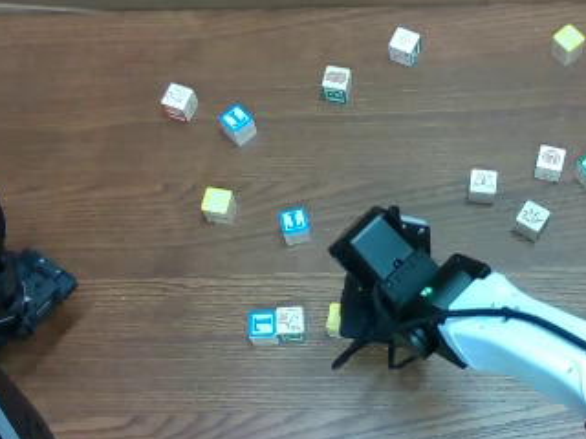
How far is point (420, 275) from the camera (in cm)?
70.6
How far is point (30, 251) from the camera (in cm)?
87.6
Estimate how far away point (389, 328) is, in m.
0.77
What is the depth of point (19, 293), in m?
0.78
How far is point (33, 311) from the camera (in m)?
0.83
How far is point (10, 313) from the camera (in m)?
0.79
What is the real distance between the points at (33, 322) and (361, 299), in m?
0.33
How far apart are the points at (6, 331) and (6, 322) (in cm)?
2.2
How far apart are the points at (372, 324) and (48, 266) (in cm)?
34.8
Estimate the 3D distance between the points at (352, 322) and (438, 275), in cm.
16.9
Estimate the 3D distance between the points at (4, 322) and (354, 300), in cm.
33.2
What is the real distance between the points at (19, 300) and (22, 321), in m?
0.04
